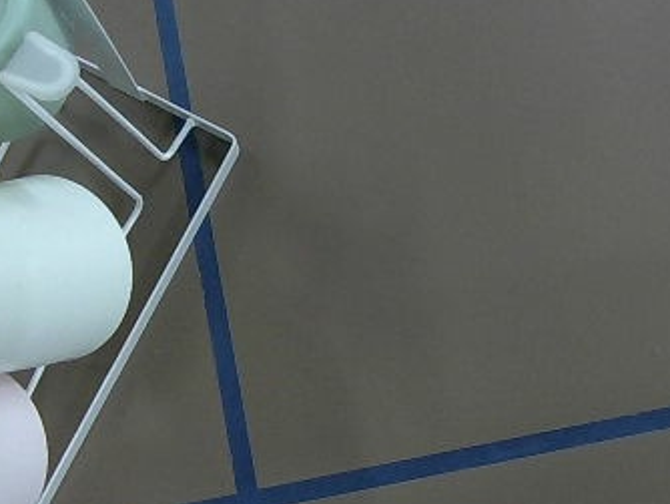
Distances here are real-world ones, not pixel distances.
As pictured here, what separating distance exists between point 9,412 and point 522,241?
0.249 meters

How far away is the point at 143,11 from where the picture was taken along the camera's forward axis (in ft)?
1.594

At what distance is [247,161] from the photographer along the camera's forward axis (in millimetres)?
469

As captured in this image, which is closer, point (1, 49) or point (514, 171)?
point (1, 49)

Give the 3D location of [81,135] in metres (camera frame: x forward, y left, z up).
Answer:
(0.473, 0.127, 0.058)

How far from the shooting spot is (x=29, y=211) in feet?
1.097

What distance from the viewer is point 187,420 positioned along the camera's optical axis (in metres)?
0.445

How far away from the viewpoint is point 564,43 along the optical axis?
0.478 meters

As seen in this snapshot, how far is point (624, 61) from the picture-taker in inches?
18.72

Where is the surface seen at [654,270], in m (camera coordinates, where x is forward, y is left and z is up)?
(0.454, -0.157, -0.009)

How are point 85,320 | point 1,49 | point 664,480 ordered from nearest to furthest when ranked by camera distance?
point 1,49, point 85,320, point 664,480

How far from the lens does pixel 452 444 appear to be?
0.440 metres

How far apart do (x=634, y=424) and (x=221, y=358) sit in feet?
0.659

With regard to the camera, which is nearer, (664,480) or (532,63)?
(664,480)

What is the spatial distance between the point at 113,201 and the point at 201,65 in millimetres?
83

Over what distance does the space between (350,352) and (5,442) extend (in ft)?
0.558

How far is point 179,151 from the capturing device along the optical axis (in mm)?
471

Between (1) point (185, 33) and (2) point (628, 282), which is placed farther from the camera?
(1) point (185, 33)

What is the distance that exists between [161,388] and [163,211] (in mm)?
87

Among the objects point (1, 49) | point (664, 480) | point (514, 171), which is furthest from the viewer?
point (514, 171)

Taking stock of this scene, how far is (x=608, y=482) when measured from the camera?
435 millimetres

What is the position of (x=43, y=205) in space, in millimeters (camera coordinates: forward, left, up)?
(343, 106, 17)

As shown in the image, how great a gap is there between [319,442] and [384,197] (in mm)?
124
